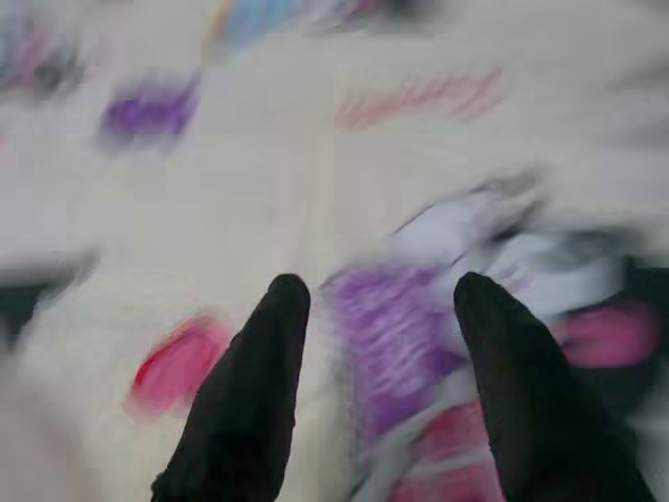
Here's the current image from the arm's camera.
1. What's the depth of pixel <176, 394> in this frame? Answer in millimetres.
256 millimetres
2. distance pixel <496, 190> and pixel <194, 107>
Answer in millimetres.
303 millimetres
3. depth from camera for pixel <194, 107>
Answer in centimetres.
42.2 centimetres
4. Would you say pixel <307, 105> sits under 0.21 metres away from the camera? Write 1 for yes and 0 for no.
0
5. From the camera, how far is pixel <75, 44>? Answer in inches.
23.1 inches
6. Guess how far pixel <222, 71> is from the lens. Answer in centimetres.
44.5 centimetres
